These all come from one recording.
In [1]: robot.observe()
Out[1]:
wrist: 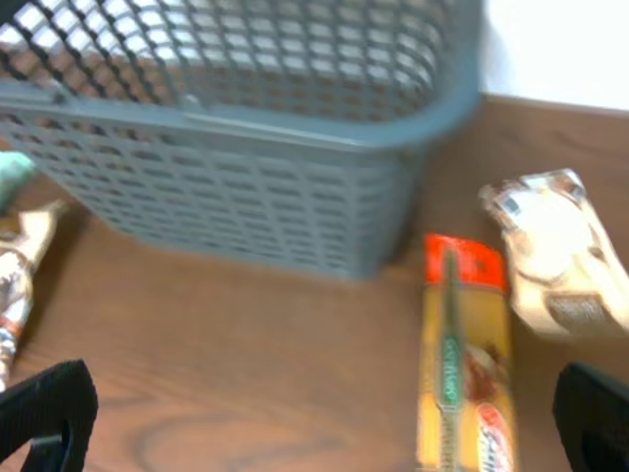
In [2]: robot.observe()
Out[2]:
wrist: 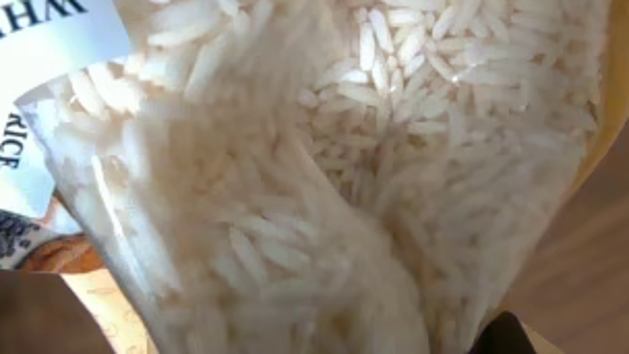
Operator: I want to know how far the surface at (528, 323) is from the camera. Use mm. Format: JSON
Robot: {"result_mm": 248}
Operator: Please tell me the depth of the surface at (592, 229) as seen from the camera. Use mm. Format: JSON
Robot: {"result_mm": 248}
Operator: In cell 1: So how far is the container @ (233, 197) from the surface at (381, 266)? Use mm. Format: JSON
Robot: {"result_mm": 204}
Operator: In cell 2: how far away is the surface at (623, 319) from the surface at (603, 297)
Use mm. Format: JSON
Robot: {"result_mm": 11}
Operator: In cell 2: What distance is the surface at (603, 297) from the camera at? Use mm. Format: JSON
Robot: {"result_mm": 243}
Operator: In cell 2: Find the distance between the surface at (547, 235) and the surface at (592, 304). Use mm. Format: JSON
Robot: {"result_mm": 30}
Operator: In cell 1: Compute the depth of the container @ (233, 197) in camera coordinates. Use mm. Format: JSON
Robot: {"result_mm": 356}
